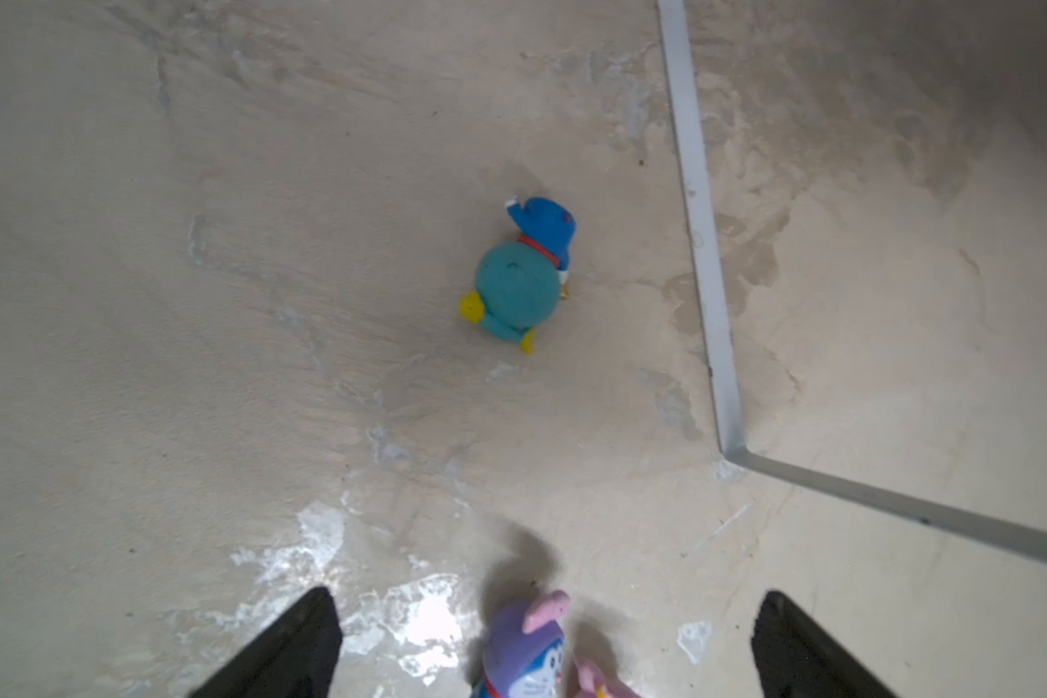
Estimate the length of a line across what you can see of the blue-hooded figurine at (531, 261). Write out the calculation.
Real size ≈ 4.8 cm
Edge pixels: (496, 336), (558, 205)
Apparent size = √((558 − 496)² + (336 − 205)²) = 145 px
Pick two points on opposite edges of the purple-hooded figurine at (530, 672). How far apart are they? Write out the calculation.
Real size ≈ 2.6 cm
Edge pixels: (482, 659), (558, 681)
Apparent size = √((558 − 482)² + (681 − 659)²) = 79 px
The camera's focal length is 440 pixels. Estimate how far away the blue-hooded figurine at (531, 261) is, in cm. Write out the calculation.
Distance from the camera = focal length × real size / apparent size = 440 × 4.8 / 145 = 14.6 cm
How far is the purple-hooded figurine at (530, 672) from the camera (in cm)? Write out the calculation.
Distance from the camera = focal length × real size / apparent size = 440 × 2.6 / 79 = 14.5 cm
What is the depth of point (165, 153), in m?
0.146
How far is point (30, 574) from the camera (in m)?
0.136
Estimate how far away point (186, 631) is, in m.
0.146
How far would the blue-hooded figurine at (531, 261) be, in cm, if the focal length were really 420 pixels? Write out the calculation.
Distance from the camera = focal length × real size / apparent size = 420 × 4.8 / 145 = 13.9 cm
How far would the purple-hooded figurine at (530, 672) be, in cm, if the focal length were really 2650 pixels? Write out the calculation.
Distance from the camera = focal length × real size / apparent size = 2650 × 2.6 / 79 = 87.2 cm
